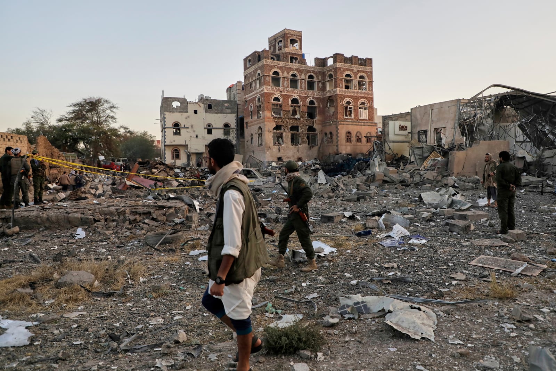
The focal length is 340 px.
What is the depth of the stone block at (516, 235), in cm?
598.8
